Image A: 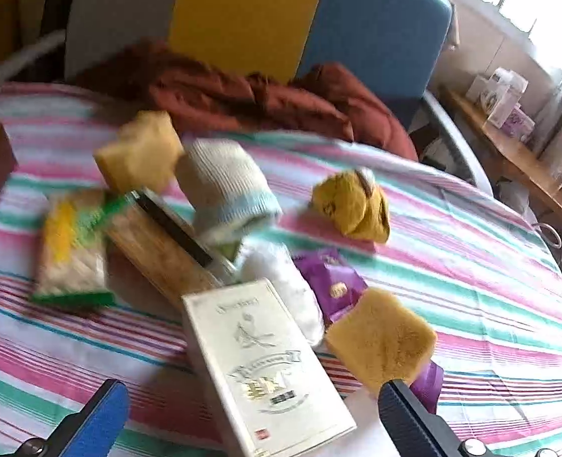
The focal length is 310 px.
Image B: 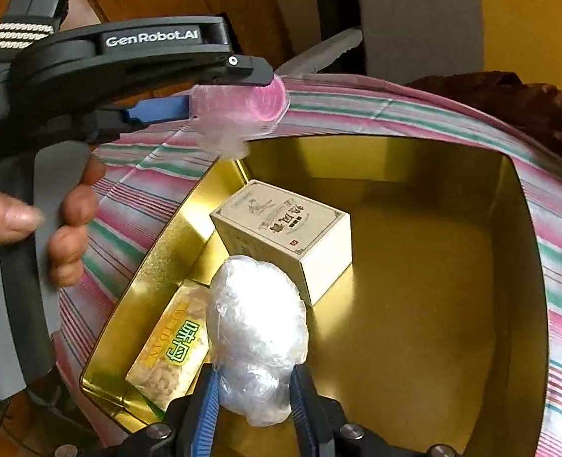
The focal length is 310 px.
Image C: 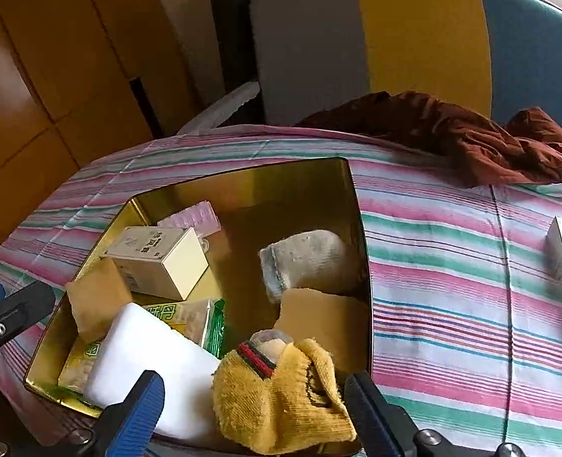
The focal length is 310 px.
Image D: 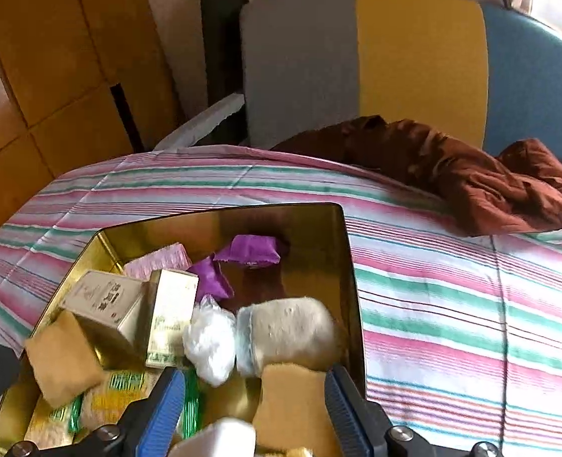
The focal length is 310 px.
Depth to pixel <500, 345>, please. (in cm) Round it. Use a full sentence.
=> From where the picture was taken, pixel <500, 345> is about 20 cm away.
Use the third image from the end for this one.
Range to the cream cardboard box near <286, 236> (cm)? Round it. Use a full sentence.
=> Measured from the camera, the cream cardboard box near <286, 236> is 20 cm away.
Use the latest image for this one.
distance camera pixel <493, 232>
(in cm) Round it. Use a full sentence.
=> The distance from the camera to pixel <493, 232> is 29 cm.
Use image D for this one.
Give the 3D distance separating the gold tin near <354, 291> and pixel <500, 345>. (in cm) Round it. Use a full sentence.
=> The distance of the gold tin near <354, 291> from pixel <500, 345> is about 15 cm.
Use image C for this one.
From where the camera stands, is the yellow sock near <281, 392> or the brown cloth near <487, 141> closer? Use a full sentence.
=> Looking at the yellow sock near <281, 392> and the brown cloth near <487, 141>, what sits nearer the lens is the yellow sock.
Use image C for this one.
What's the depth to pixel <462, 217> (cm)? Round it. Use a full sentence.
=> The picture puts pixel <462, 217> at a depth of 29 cm.
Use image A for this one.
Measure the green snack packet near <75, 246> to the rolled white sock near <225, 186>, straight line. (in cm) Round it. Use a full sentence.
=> The segment joining the green snack packet near <75, 246> and the rolled white sock near <225, 186> has a length of 11 cm.
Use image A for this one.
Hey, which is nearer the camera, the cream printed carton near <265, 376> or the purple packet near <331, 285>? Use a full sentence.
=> Out of the cream printed carton near <265, 376> and the purple packet near <331, 285>, closest to the camera is the cream printed carton.
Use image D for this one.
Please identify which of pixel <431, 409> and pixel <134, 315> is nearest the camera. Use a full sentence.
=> Between pixel <431, 409> and pixel <134, 315>, the one that comes first in depth is pixel <431, 409>.
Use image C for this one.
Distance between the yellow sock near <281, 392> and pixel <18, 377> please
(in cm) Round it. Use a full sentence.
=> Between the yellow sock near <281, 392> and pixel <18, 377>, the distance is 35 cm.
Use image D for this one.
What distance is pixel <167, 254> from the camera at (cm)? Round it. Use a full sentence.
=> Relative to the camera, pixel <167, 254> sits at a depth of 29 cm.
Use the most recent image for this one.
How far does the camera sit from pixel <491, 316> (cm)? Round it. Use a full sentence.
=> As far as I can tell, pixel <491, 316> is 23 cm from the camera.
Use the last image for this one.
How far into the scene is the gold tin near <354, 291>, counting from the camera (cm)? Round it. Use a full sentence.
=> From where the picture was taken, the gold tin near <354, 291> is about 20 cm away.
